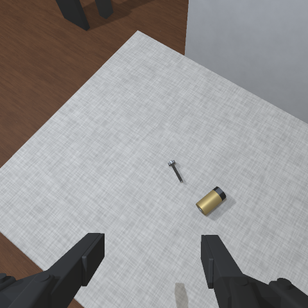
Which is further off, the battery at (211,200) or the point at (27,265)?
The point at (27,265)
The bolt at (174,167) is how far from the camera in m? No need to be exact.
0.43 metres
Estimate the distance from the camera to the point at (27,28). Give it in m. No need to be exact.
1.42 metres
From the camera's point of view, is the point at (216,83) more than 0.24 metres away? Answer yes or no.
Yes
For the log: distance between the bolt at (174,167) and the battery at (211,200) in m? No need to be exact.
0.09 metres
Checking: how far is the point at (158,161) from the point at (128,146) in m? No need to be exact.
0.07 metres
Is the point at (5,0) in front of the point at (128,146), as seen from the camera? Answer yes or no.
No
